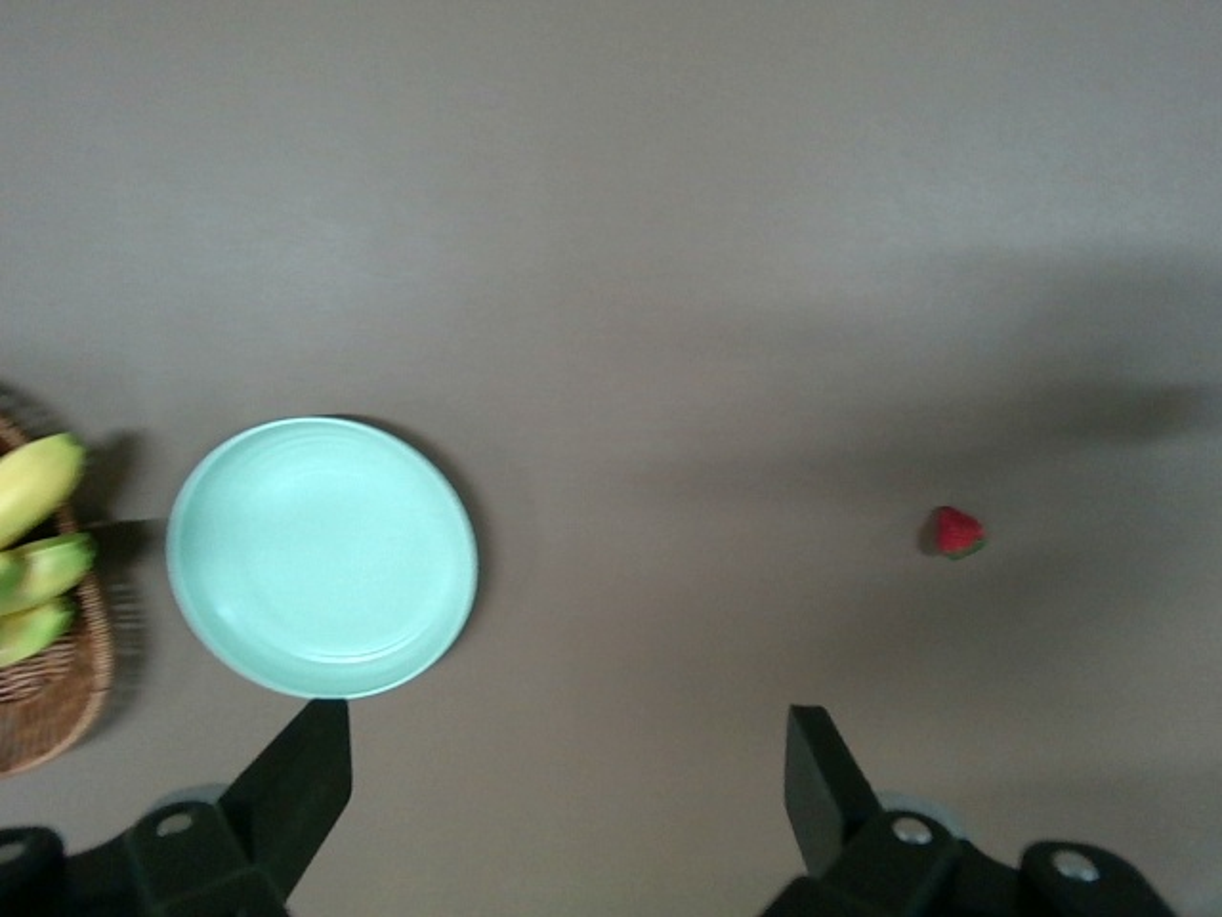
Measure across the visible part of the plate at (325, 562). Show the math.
True span ≈ 19.9 cm
Edge pixels: (167, 556), (476, 556)
Apparent span = 476 - 167 = 309 px
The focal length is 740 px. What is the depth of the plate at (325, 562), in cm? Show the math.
Depth = focal length * true span / apparent span = 740 * 19.9 / 309 = 47.7 cm
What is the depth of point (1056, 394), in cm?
51.8
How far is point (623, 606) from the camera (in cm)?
53.4
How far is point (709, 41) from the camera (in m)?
0.45
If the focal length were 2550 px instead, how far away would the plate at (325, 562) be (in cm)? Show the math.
Depth = focal length * true span / apparent span = 2550 * 19.9 / 309 = 164.2 cm
